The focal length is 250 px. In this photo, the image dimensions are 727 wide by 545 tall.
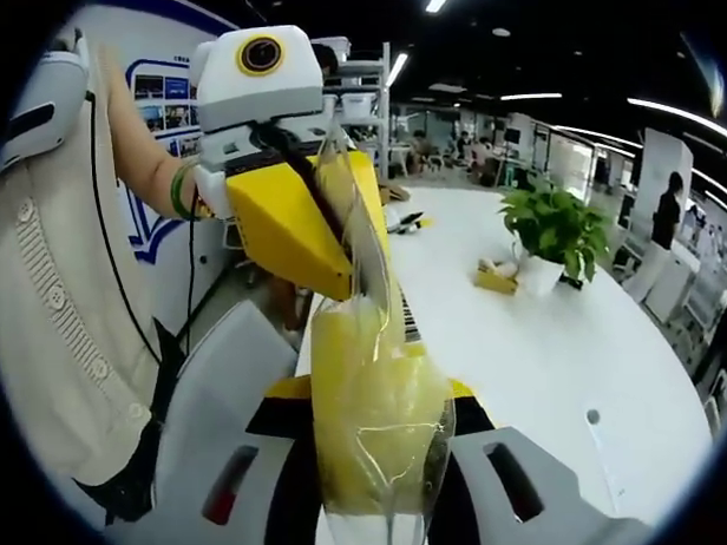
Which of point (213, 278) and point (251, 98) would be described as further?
point (213, 278)

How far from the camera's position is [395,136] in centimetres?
533.9

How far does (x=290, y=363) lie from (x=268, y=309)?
1395 millimetres

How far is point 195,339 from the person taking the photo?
4.791 ft

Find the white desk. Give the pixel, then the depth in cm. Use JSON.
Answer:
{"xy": [558, 354], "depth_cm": 43.7}

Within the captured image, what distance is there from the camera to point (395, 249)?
2.908ft

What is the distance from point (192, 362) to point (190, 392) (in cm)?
4.6

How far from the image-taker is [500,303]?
614 millimetres

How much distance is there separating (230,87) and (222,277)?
2268 millimetres

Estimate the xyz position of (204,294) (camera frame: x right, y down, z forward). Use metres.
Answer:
(-1.319, 0.189, 1.764)

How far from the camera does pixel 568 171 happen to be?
12.626ft

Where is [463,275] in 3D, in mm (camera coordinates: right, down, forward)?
(312, 10, 737)

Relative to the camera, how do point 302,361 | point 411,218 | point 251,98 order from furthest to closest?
point 411,218 > point 302,361 > point 251,98

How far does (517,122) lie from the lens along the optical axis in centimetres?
417.8

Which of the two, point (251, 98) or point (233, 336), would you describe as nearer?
point (251, 98)

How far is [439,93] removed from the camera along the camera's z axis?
4.59 metres

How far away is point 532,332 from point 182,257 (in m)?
1.98

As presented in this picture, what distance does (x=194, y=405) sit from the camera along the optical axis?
26.0 cm
